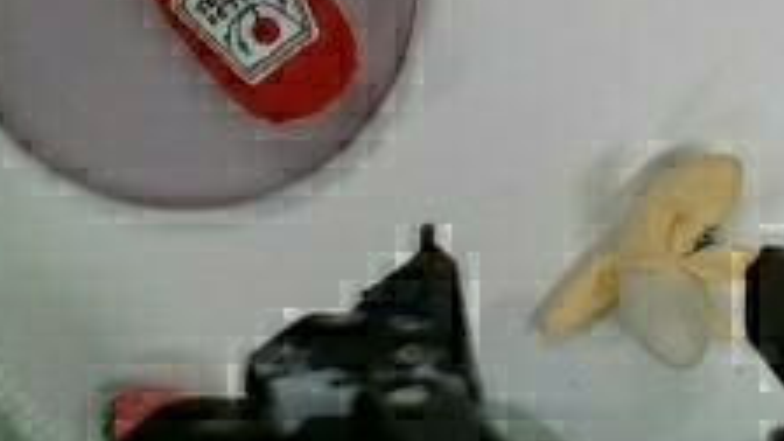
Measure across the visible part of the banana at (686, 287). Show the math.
Actual size ≈ 7.9 cm
Edges: (624, 229), (729, 327)
Size in the image = √((729 - 624)² + (327 - 229)²) = 144 px
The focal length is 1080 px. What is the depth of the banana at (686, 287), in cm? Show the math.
Depth = focal length × actual size / size in the image = 1080 × 7.9 / 144 = 59.2 cm
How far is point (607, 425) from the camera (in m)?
0.56
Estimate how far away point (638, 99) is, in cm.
56.4
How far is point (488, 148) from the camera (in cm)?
55.9
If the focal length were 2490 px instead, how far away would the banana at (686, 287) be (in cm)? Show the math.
Depth = focal length × actual size / size in the image = 2490 × 7.9 / 144 = 136.6 cm
